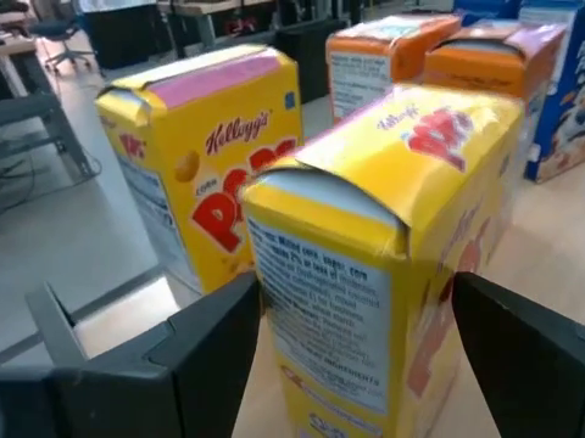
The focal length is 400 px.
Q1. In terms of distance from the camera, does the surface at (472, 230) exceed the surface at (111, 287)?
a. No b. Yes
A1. a.

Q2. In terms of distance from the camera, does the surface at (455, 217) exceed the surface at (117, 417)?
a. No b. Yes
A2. b.

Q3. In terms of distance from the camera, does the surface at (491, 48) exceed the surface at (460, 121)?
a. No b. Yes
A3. b.

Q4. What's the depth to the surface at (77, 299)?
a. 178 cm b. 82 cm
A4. a.

